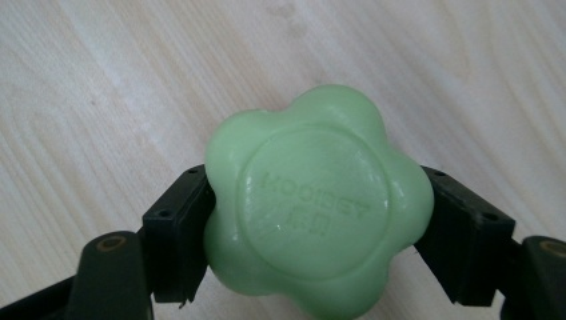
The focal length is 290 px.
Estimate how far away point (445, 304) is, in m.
0.13
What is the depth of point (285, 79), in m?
0.13
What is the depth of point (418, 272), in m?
0.13
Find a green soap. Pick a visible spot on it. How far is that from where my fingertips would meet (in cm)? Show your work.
Where the fingertips would meet: pixel (305, 176), depth: about 11.2 cm
Green soap: pixel (325, 199), depth: about 6.9 cm
Forward = object depth - fingertip depth = 6.9 - 11.2 = -4.3 cm
Right of the fingertips: about 0.1 cm
Down from the fingertips: about 0.3 cm
Total distance = sqrt(forward^2 + right^2 + down^2) = sqrt((-4.3)^2 + 0.1^2 + 0.3^2) = 4.3 cm
